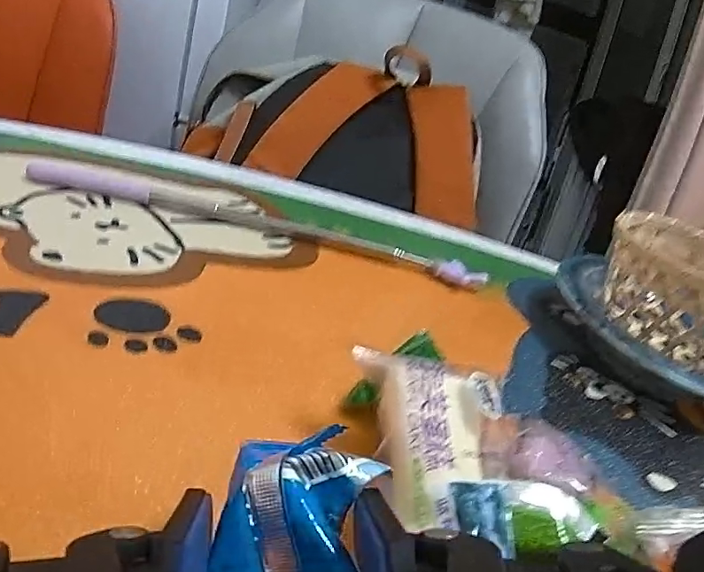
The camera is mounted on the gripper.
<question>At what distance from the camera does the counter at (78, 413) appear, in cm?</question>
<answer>23.5 cm.</answer>
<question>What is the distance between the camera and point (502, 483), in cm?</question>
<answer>20.2 cm.</answer>
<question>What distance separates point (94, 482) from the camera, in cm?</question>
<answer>20.8 cm.</answer>
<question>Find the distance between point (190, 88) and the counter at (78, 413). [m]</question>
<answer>0.920 m.</answer>
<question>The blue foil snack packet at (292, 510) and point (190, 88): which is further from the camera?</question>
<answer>Point (190, 88).</answer>
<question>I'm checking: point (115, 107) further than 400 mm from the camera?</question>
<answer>Yes.</answer>
